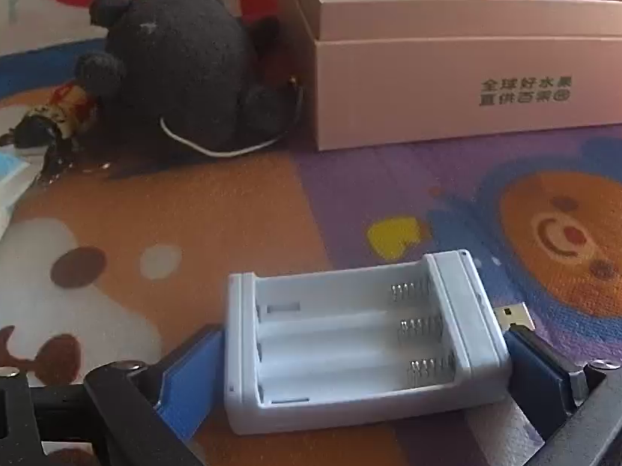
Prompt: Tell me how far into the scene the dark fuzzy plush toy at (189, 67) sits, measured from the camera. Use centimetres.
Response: 21 centimetres

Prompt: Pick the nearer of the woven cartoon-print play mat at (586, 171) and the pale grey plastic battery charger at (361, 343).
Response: the pale grey plastic battery charger

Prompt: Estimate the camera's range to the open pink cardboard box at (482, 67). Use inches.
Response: 9 inches

